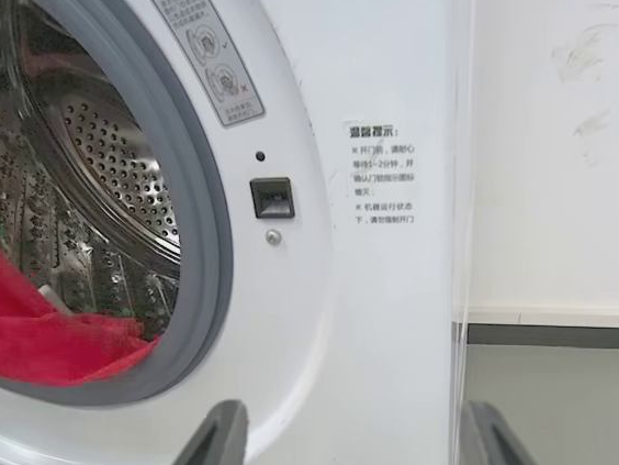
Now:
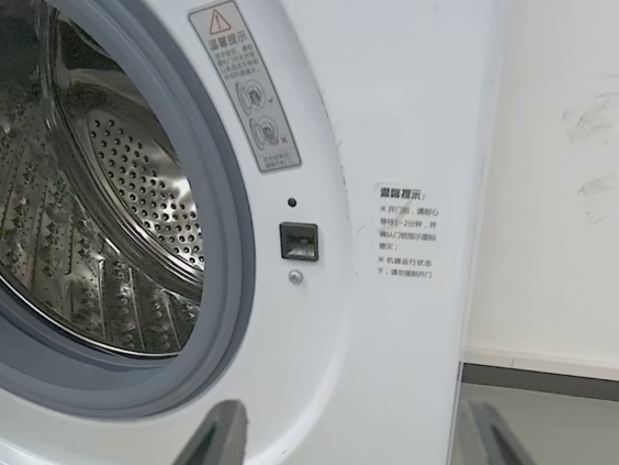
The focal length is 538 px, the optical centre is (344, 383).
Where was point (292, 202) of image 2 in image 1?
[260, 156]
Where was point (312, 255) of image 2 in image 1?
[287, 212]
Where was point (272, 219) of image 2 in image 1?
[242, 177]
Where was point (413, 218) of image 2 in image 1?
[387, 157]
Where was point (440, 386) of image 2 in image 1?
[435, 340]
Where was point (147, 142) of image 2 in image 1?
[123, 123]
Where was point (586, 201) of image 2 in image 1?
[582, 142]
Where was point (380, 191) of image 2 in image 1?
[349, 131]
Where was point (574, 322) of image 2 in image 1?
[579, 271]
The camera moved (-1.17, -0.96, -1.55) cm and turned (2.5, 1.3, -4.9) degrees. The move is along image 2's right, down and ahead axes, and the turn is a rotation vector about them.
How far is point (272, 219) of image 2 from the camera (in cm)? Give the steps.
Same point in image 1: (242, 177)
Lens distortion: small
With the camera's turn undone = (242, 177) rotated by (-2.5, -1.3, 4.9) degrees = (248, 194)
Disparity in y = 194 − 219 = -25 px
Pixels from centre = 194 − 383 = -189 px
Depth = (focal length × move down − pixels from centre × move ahead) ÷ disparity = (538 × (-0.96) − (-189) × (-1.55)) ÷ (-25) = (-516.48 − 292.95) ÷ (-25) = -809.43 ÷ (-25) = 32.4 cm
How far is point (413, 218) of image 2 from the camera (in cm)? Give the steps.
Same point in image 1: (387, 157)
Lens distortion: small
With the camera's turn undone = (387, 157) rotated by (-2.5, -1.3, 4.9) degrees = (392, 188)
Disparity in y = 188 − 218 = -30 px
Pixels from centre = 188 − 383 = -195 px
Depth = (focal length × move down − pixels from centre × move ahead) ÷ disparity = (538 × (-0.96) − (-195) × (-1.55)) ÷ (-30) = (-516.48 − 302.25) ÷ (-30) = -818.73 ÷ (-30) = 27.3 cm
